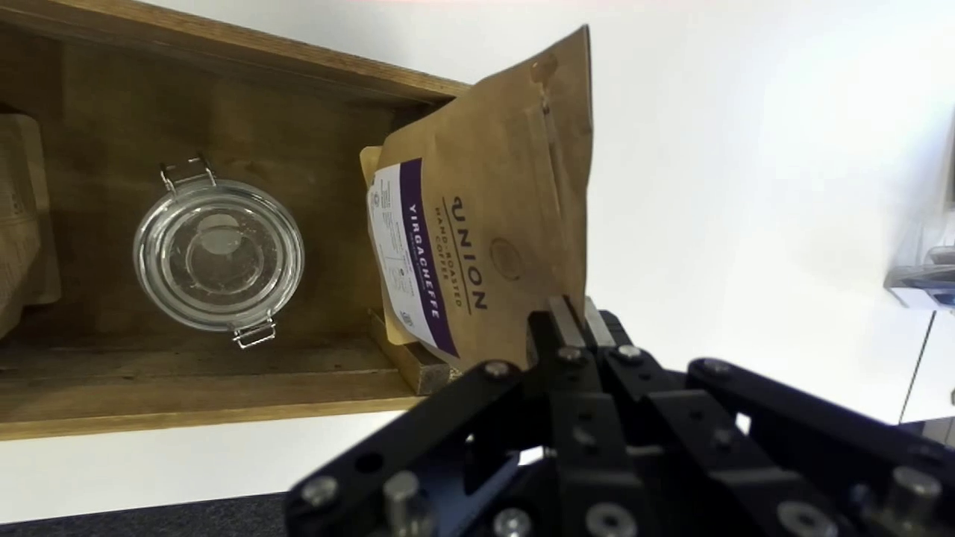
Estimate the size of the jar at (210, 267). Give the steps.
Physical size ≈ 9.2 cm
Endpoints: (187, 324), (246, 184)
Apparent size = √((246 - 187)² + (324 - 184)²) = 152 px
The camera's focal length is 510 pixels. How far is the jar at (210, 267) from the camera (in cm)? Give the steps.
Depth = focal length · physical size / apparent size = 510 · 9.2 / 152 = 30.9 cm
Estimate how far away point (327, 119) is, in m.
0.416
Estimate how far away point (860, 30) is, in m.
0.689
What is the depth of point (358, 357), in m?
0.404
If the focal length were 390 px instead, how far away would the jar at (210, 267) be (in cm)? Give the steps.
Depth = focal length · physical size / apparent size = 390 · 9.2 / 152 = 23.6 cm
